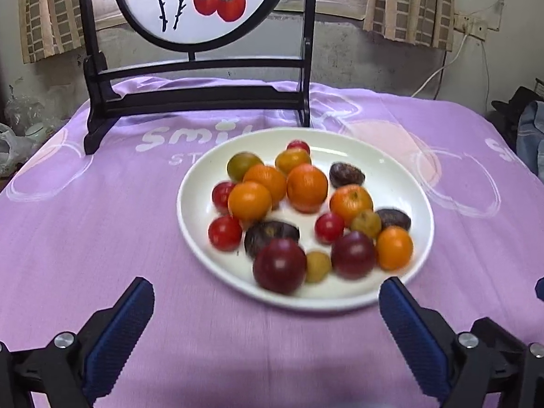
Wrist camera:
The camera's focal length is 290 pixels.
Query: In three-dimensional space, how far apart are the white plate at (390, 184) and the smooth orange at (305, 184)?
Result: 4.7 inches
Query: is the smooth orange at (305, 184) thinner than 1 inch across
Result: No
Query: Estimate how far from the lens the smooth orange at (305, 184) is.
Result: 10.8 inches
